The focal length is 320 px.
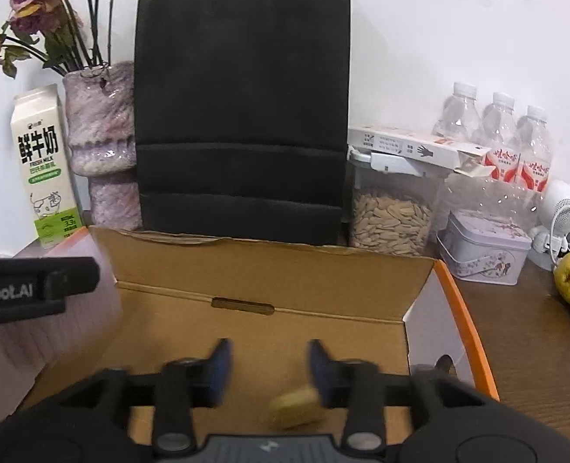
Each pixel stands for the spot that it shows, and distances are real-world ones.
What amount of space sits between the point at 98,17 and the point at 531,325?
2.097ft

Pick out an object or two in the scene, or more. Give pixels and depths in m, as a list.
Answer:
- open cardboard box (270,270): 0.266 m
- small yellowish block (298,407): 0.176 m
- small lilac tin (483,252): 0.320 m

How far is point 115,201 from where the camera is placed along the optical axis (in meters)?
0.40

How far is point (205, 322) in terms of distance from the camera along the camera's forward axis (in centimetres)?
26.5

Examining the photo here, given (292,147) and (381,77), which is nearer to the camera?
(292,147)

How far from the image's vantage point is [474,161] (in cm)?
27.6

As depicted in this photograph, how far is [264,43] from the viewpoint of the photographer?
29.3 cm

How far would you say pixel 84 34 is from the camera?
32.0 centimetres

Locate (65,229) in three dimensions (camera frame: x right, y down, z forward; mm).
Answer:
(-313, -11, 389)

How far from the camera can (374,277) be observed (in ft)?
0.83

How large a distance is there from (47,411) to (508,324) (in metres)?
0.36

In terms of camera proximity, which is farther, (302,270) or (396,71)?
(396,71)

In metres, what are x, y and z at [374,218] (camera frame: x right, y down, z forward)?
(0.103, -0.016, 0.363)

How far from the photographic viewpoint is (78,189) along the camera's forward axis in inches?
15.89

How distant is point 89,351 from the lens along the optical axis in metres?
0.23

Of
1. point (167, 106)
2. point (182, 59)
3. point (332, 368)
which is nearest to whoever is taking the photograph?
point (332, 368)

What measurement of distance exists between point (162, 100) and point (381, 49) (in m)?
0.28

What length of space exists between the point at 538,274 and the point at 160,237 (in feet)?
1.59
